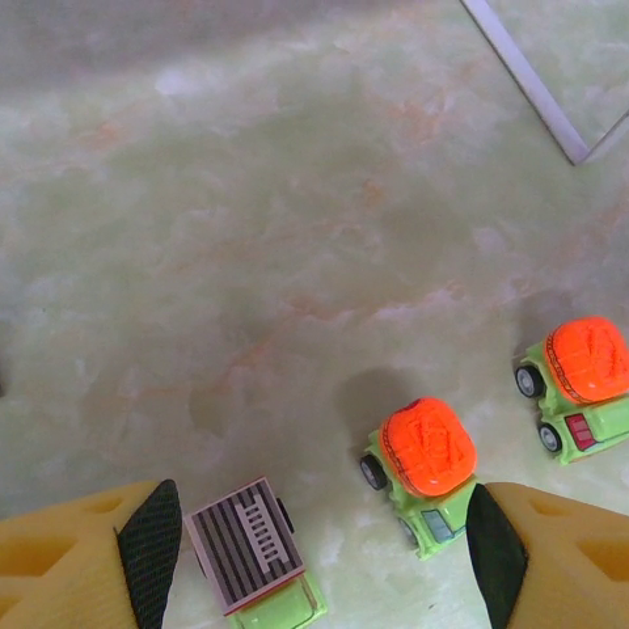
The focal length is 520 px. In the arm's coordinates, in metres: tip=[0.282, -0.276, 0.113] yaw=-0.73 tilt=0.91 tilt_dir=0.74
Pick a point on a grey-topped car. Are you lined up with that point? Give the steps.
Grey-topped car: at (248, 544)
Going straight down, the gripper lands at: (291, 500)
Error right in the picture ~ -0.014 m
Error up in the picture ~ -0.014 m
Picture right, in the arm's axes = (cos(yaw), sin(yaw)) = (cos(-0.73), sin(-0.73)) = (0.745, -0.667)
Picture up, in the arm's axes = (-sin(yaw), cos(yaw)) = (0.667, 0.745)
Move = error right * picture right + error up * picture up = -0.014 * (0.745, -0.667) + (-0.014) * (0.667, 0.745) = (-0.020, -0.001) m
Target = tip + move = (0.282, -0.276) + (-0.020, -0.001) = (0.262, -0.277) m
Length of the move = sqrt((-0.020)**2 + (-0.001)**2) = 0.02002 m
Lined up (within 0.02 m)? 0.02002 >= 0.02, so no
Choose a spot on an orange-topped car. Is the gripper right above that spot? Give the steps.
Orange-topped car: at (425, 459)
Going straight down, the gripper lands at: (291, 500)
Error right in the picture ~ 0.039 m
Error up in the picture ~ 0.011 m
Picture right, in the arm's axes = (cos(yaw), sin(yaw)) = (cos(-0.73), sin(-0.73)) = (0.745, -0.667)
Picture up, in the arm's axes = (-sin(yaw), cos(yaw)) = (0.667, 0.745)
Move = error right * picture right + error up * picture up = 0.039 * (0.745, -0.667) + 0.011 * (0.667, 0.745) = (0.036, -0.018) m
Target = tip + move = (0.282, -0.276) + (0.036, -0.018) = (0.318, -0.294) m
Length of the move = sqrt(0.036**2 + (-0.018)**2) = 0.040 m
Lined up (within 0.02 m)? 0.040 >= 0.02, so no
